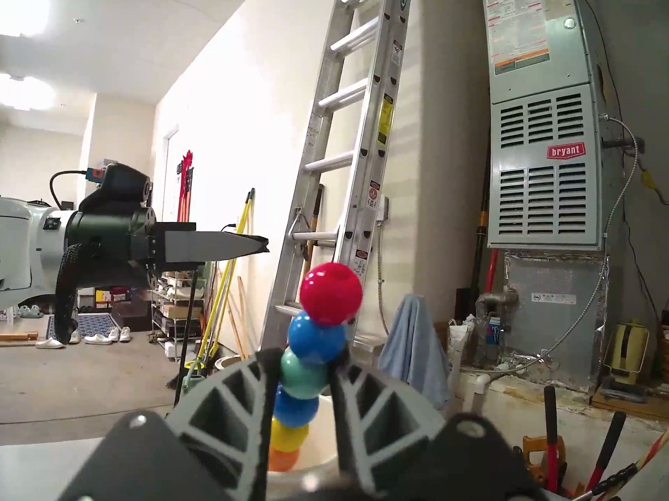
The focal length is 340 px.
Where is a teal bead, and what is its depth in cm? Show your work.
Position in the image: (303, 381)
Endpoints: (291, 396), (307, 363)
Span in the image = sqrt((307 - 291)^2 + (396 - 363)^2) = 37 px
True span ≈ 1.2 cm
Depth = focal length * true span / span in the image = 340 * 1.2 / 37 = 11.0 cm
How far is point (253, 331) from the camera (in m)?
2.303
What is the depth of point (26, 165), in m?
5.289
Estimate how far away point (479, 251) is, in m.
1.556
